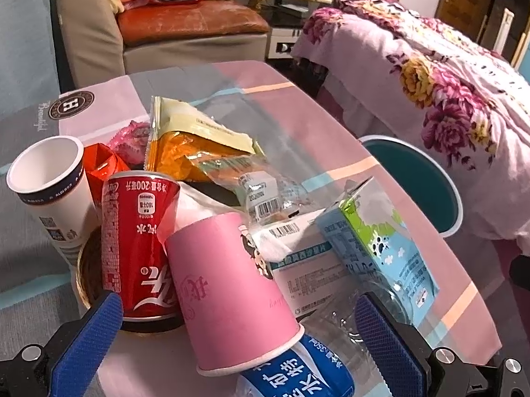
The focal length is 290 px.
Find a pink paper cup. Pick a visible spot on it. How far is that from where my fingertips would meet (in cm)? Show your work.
Where the fingertips would meet: pixel (235, 291), depth ≈ 13.1 cm
Pink paper cup: pixel (240, 321), depth ≈ 14.5 cm
Ahead = object depth - fingertip depth = 14.5 - 13.1 = 1.4 cm
Right of the fingertips ≈ 0.2 cm
Down from the fingertips ≈ 2.1 cm
Total distance = √(ahead² + right² + down²) = √(1.4² + 0.2² + 2.1²) = 2.5 cm
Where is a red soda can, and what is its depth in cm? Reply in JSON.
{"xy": [139, 201], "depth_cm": 17.0}
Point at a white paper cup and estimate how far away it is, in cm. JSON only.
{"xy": [64, 206], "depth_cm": 16.7}
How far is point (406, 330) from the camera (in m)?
0.077
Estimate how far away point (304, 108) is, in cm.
41.1
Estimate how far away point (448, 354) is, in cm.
6.1
